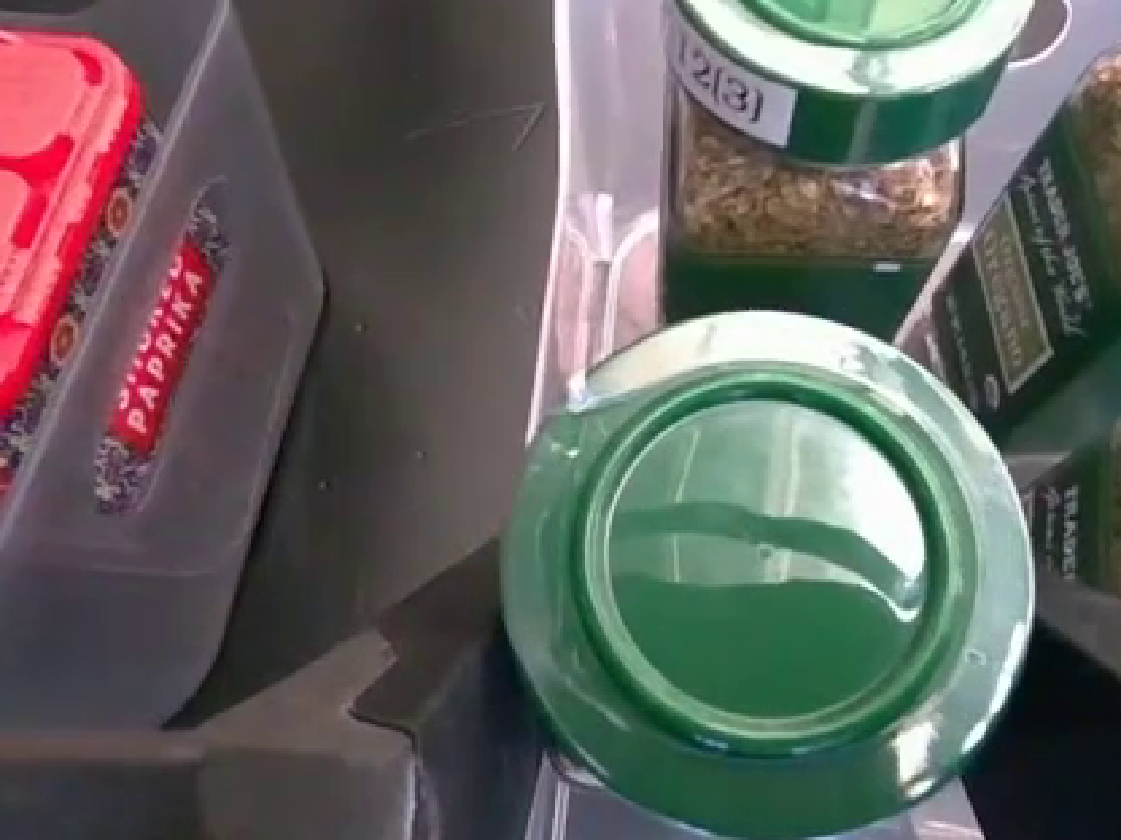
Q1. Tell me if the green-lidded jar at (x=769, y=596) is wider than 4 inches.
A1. no

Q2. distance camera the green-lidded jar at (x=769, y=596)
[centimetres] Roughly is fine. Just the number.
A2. 7

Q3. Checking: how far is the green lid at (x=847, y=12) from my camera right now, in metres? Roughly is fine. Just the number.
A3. 0.11

